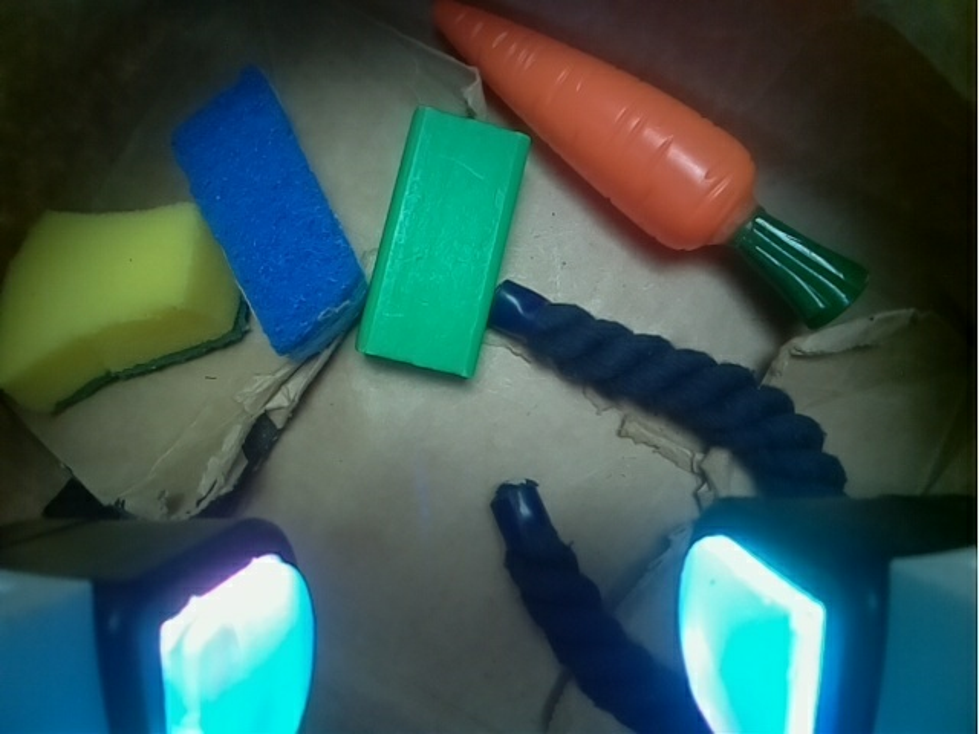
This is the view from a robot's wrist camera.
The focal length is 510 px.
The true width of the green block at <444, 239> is 0.03 m.
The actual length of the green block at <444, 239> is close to 0.06 m.
